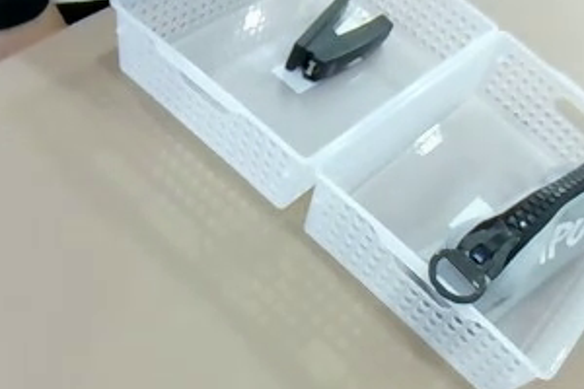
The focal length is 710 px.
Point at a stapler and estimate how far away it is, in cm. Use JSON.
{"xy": [324, 51], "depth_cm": 59.9}
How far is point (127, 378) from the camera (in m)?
0.45
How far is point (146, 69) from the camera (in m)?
0.55
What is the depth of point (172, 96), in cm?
54.7
